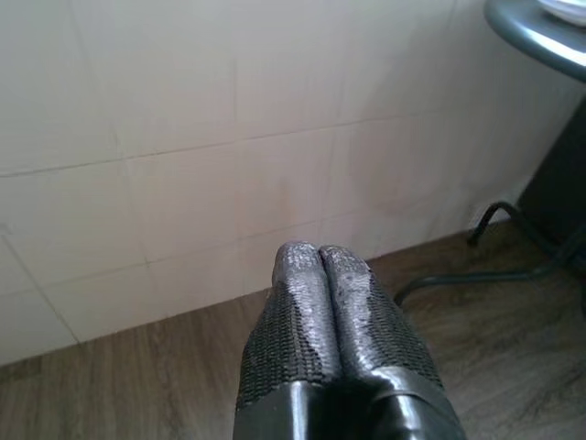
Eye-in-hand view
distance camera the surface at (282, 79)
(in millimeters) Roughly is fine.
The surface at (282, 79) sits about 589 mm away.

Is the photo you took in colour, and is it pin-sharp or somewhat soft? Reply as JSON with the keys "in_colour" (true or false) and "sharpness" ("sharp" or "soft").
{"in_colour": true, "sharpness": "soft"}

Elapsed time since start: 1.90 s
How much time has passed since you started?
1.90 s

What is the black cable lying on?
the wood-look floor

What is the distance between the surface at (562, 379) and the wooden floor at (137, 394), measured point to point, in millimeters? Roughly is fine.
The distance is about 934 mm.

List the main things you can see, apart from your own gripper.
tiled wall, floor, black cable, part of a rounded surface

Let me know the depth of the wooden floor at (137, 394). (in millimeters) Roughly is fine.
It's roughly 745 mm from the lens.

